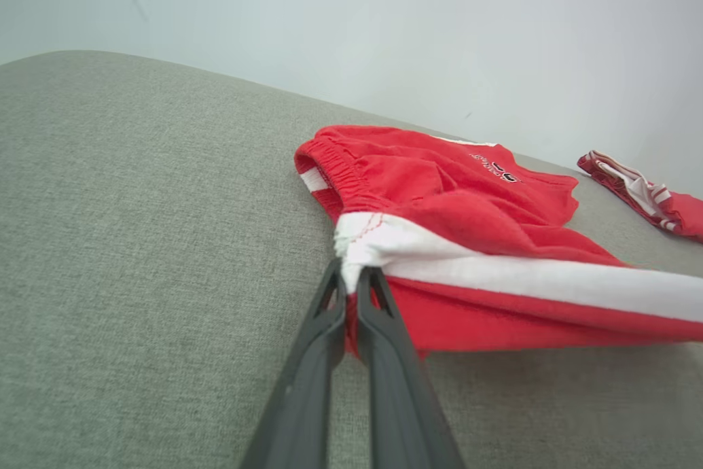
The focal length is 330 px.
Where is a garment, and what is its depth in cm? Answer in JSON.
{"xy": [687, 216], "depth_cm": 35.7}
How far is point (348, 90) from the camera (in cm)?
56.0
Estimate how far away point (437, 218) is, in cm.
12.1
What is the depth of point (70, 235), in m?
0.165
